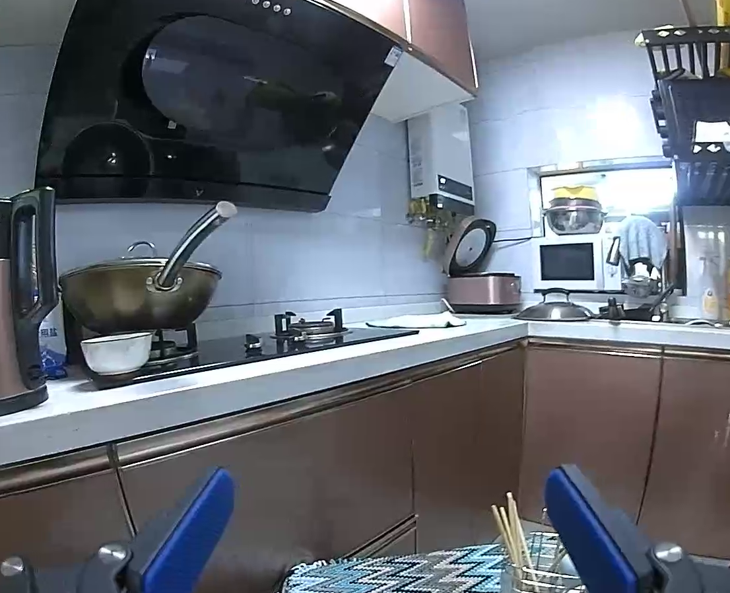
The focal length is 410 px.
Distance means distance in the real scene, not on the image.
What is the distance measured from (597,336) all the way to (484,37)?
1.56m

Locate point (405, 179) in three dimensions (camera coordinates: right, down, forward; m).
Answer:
(0.170, -0.510, 1.710)

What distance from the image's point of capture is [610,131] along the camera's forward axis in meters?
1.47

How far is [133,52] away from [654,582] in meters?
1.01

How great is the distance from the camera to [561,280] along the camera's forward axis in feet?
5.34

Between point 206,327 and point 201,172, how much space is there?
0.42m

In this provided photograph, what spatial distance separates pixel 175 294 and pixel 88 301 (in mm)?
157

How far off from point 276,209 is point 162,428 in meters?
0.92

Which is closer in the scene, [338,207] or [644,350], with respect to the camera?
[644,350]

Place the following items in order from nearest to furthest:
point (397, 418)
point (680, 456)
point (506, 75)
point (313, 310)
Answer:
point (397, 418) < point (680, 456) < point (313, 310) < point (506, 75)

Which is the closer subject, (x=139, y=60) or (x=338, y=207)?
(x=139, y=60)

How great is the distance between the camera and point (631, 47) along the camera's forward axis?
132.6 cm

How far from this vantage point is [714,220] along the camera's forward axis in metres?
1.15

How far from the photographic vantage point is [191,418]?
464mm

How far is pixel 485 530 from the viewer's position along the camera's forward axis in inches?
41.82

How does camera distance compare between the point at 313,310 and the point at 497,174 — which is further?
the point at 497,174

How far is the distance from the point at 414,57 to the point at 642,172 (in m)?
1.15

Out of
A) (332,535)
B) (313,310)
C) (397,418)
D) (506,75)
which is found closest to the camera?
(332,535)

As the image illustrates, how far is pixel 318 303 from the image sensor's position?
136.2 cm

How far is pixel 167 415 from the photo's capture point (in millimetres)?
442

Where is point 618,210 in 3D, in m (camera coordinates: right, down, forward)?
(1.124, -0.424, 1.543)

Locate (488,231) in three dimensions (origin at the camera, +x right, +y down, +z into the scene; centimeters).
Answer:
(56.1, -30.9, 179.0)

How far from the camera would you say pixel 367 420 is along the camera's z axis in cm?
70.4
